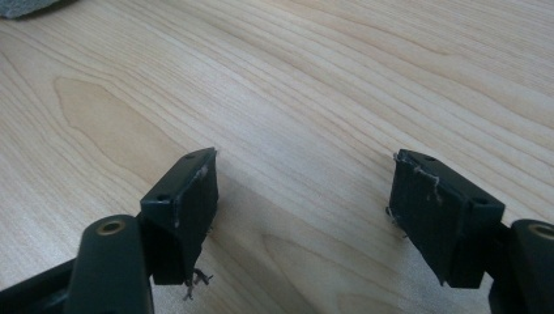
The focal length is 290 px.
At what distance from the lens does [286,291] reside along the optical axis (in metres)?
0.092

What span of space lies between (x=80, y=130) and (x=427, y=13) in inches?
7.42

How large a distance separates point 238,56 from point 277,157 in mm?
61

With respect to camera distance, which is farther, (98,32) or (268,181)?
(98,32)

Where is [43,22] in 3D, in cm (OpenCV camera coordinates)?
(-13.0, -7.4, 15.7)

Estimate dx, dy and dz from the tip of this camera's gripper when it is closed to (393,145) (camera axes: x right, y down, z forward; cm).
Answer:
(4.0, -1.1, 0.6)

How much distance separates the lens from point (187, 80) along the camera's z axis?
136mm

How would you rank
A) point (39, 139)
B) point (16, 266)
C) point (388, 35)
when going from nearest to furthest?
point (16, 266) → point (39, 139) → point (388, 35)

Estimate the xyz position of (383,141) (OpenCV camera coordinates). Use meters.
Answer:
(0.045, -0.006, 0.119)

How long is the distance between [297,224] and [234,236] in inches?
0.89

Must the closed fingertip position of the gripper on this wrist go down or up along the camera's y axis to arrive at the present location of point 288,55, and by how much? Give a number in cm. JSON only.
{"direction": "up", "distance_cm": 5.8}

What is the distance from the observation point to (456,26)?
155mm

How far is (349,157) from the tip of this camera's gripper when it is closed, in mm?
22

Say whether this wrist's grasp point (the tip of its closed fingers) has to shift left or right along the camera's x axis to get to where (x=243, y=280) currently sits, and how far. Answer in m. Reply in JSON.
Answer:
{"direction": "left", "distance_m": 0.020}

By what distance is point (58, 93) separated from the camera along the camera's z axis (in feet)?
0.434

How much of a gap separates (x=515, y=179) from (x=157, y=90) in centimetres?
15.6

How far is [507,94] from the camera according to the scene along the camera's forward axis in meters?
0.131

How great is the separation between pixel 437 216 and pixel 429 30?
0.412ft

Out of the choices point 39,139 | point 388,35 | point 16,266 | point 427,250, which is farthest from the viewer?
point 388,35

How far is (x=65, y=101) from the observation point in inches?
5.12

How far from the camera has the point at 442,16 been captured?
0.159 meters

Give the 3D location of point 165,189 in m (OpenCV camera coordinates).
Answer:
(-0.026, 0.008, 0.066)

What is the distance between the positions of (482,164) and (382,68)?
6.1cm

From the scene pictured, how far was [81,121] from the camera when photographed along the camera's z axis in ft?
0.409

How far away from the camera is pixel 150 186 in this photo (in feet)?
0.358

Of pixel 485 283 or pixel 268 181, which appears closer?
pixel 485 283

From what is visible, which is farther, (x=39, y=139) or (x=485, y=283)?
(x=39, y=139)
